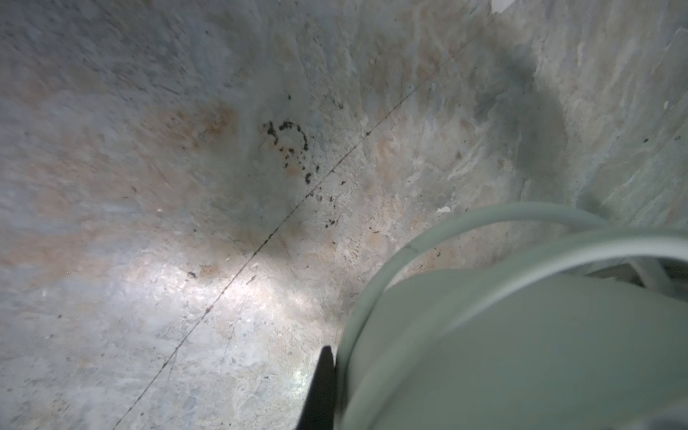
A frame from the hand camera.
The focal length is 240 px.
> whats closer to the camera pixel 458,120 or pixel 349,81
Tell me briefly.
Pixel 349,81, by the look of it.
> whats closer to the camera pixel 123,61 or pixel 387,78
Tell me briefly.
Pixel 123,61, by the look of it.
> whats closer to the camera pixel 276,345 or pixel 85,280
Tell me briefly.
Pixel 85,280, by the look of it.
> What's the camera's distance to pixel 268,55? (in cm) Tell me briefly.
It's roughly 9.8 centimetres from the lens.
